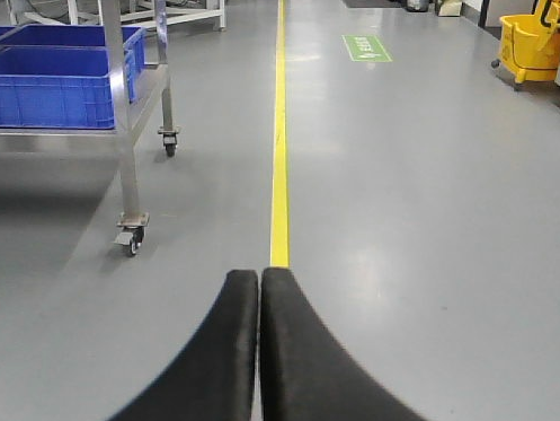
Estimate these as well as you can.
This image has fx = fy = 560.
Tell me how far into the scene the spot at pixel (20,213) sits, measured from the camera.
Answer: Around 194.3 centimetres.
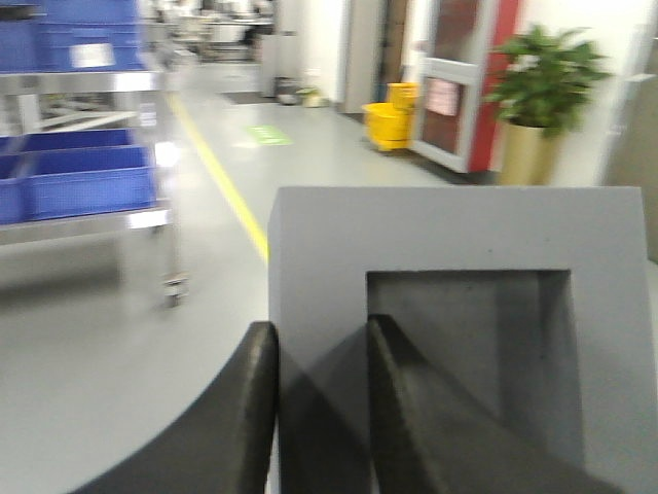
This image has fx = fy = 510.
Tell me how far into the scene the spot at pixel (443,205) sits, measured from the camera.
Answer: Around 11.9 centimetres.
